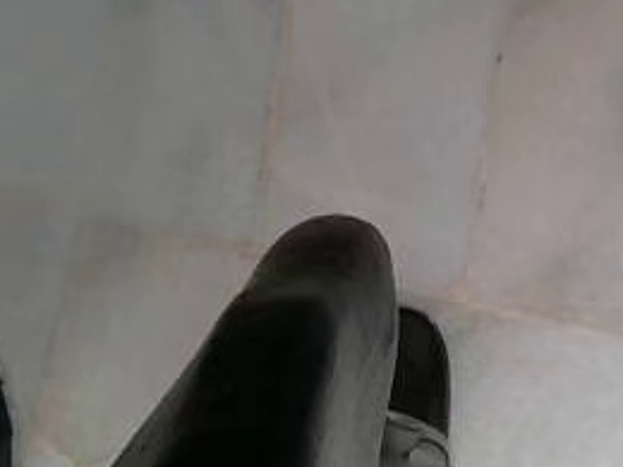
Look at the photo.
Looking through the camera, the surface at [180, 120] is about 659 millimetres away.
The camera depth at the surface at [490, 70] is 635 millimetres.
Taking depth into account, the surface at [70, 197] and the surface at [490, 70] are 289 millimetres apart.
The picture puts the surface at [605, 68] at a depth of 626 millimetres.
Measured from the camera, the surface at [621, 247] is 623 millimetres away.
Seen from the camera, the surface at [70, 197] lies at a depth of 671 millimetres.
